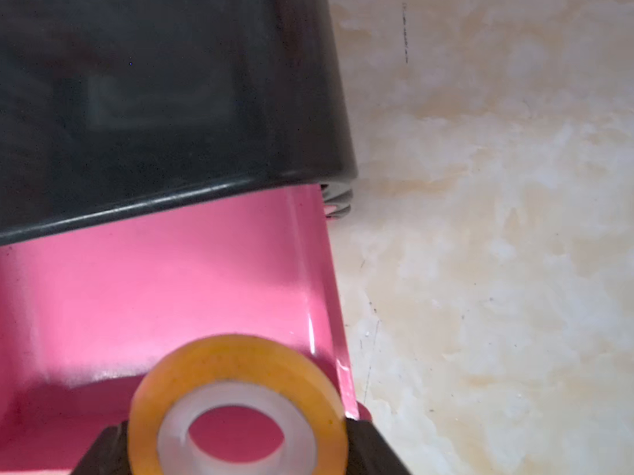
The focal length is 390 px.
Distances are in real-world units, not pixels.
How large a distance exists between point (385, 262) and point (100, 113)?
225mm

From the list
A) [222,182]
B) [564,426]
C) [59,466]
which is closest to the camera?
[222,182]

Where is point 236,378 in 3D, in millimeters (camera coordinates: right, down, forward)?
(-18, 29, 83)

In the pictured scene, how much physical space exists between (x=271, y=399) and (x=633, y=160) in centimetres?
30.8

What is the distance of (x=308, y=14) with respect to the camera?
136mm

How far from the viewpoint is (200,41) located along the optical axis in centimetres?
12.6

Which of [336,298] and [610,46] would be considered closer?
[336,298]

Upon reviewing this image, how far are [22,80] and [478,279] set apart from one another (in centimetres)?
29.1

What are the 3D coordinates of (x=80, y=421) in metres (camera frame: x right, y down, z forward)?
(-0.118, 0.086, 0.174)

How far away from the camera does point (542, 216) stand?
0.301m

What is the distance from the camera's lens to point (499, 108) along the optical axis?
0.306 metres

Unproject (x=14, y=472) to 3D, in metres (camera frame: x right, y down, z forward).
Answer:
(-0.129, 0.095, 0.143)

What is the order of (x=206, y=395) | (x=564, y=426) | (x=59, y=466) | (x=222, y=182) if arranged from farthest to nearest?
(x=564, y=426) → (x=59, y=466) → (x=222, y=182) → (x=206, y=395)

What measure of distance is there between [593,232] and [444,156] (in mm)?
101

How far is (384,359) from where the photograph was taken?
0.300 metres

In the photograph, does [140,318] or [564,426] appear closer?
[140,318]

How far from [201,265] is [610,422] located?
0.278 meters

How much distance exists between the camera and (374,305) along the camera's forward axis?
0.993 feet

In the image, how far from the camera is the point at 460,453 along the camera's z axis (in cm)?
29.5

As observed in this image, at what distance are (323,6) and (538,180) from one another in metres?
0.218

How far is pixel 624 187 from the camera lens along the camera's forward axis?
30.0 cm

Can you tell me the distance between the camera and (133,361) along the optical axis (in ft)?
0.588

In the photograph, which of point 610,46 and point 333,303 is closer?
point 333,303
